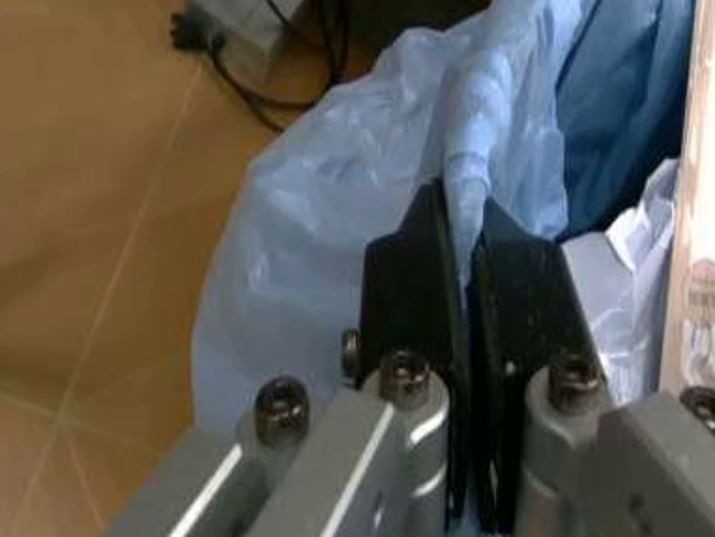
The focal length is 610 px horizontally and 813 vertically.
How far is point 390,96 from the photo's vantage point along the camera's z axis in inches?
6.28

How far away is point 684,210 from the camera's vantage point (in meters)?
0.148

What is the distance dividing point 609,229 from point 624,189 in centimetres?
2.0

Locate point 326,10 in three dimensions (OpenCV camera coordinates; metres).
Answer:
(-0.049, -0.319, 0.988)

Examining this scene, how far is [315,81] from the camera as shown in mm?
920

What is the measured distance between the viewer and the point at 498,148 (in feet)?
0.427

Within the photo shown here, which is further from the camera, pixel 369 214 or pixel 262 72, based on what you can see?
pixel 262 72

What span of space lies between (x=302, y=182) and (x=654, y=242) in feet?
0.299

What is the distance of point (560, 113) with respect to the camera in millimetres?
163

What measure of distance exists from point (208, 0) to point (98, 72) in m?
0.162

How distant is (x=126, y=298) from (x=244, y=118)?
0.260 meters

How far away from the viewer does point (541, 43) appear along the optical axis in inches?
5.66

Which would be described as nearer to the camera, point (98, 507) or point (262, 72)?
point (98, 507)

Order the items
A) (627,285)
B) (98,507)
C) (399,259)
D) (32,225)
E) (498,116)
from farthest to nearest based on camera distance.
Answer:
(32,225)
(98,507)
(627,285)
(498,116)
(399,259)

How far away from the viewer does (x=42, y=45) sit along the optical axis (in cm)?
77.6

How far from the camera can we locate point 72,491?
576 millimetres

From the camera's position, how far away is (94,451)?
23.45 inches

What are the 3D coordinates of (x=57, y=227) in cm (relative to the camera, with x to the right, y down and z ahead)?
(-32.3, -3.5, 68.0)

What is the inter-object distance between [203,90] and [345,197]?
29.18 inches

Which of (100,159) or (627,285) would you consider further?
(100,159)

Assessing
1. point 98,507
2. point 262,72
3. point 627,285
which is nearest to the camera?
point 627,285

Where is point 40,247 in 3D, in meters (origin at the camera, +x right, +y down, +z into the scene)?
(-0.332, -0.017, 0.663)
